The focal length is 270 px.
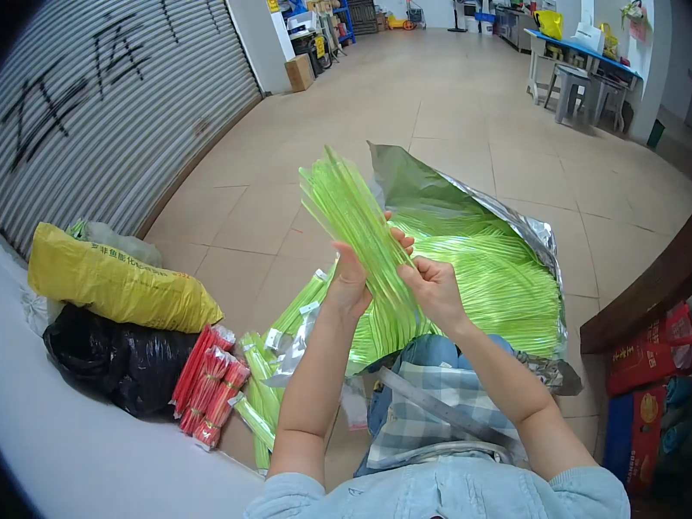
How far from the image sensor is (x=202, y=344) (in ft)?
3.09

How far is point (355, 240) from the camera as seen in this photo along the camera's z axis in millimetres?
310

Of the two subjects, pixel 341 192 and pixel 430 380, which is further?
pixel 430 380

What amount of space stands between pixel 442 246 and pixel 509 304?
1.037 feet

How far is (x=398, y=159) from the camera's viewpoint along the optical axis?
103.4cm

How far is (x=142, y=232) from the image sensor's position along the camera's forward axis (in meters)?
1.75

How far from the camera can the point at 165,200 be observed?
1954mm

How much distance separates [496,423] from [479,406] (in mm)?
51

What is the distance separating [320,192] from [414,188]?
0.88 m

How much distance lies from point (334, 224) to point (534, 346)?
77.3 centimetres

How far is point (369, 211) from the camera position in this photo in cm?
31.8

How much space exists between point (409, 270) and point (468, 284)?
0.58 metres

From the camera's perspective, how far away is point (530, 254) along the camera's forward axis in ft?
2.51

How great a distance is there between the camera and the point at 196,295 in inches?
42.06

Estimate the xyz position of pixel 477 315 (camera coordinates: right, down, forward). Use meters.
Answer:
(0.411, 0.176, 0.755)

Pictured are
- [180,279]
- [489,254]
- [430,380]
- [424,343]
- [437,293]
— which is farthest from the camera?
[180,279]

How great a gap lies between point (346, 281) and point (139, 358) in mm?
914

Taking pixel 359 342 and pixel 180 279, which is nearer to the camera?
pixel 359 342

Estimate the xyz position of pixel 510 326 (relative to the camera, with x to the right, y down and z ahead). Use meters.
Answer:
(0.523, 0.216, 0.718)

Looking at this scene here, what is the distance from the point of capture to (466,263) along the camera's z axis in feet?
2.74

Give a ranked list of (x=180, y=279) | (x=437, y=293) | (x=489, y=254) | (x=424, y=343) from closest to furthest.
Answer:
(x=437, y=293), (x=424, y=343), (x=489, y=254), (x=180, y=279)

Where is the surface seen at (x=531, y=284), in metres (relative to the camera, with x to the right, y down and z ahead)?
(0.614, 0.086, 0.728)

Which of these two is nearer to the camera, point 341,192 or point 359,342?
point 341,192
